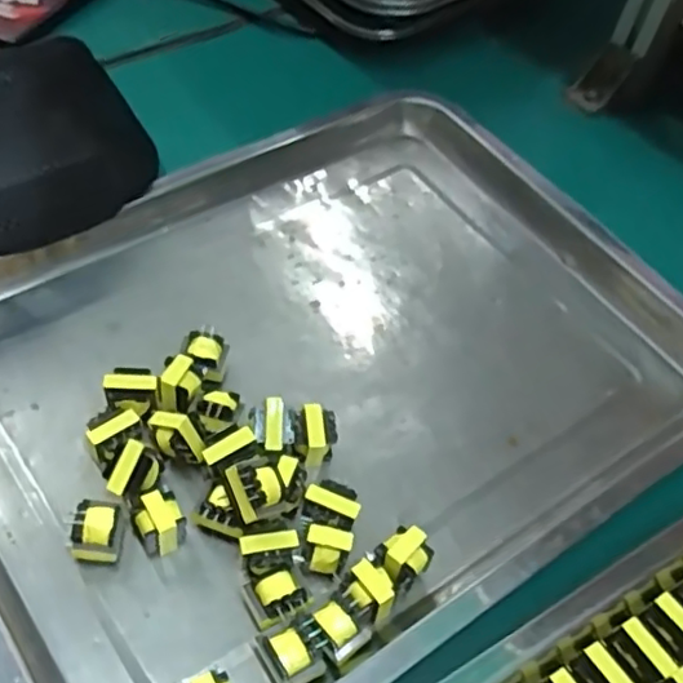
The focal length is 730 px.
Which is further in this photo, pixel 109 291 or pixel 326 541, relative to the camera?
pixel 109 291

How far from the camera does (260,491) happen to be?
0.952 ft

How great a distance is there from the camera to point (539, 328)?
0.431 m

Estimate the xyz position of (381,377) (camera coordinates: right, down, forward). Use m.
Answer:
(0.020, 0.020, 0.391)

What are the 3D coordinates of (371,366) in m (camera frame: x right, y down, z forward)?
(0.015, 0.014, 0.393)

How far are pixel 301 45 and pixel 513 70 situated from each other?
0.176 m

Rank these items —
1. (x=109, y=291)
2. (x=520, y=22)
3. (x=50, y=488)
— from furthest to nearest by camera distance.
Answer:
1. (x=520, y=22)
2. (x=109, y=291)
3. (x=50, y=488)

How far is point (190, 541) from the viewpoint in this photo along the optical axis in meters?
0.309

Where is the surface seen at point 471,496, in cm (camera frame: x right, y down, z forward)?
(6.2, 7.5, 35.0)

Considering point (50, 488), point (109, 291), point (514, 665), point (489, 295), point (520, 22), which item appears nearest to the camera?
point (514, 665)

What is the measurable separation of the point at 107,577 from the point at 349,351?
173 mm

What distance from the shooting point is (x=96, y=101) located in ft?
1.372

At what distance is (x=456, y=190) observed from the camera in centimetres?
48.9

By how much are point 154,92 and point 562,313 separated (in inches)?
12.92

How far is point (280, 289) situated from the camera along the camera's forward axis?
1.369ft

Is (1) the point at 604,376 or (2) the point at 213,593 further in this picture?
(1) the point at 604,376

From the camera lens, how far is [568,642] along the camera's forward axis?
0.292m

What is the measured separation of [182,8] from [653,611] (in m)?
0.544

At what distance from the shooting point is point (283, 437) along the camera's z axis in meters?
0.331

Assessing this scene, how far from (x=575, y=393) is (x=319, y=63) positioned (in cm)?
32.7

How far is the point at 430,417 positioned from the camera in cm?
38.1

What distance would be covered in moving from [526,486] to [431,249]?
163 mm

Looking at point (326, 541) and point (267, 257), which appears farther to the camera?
point (267, 257)
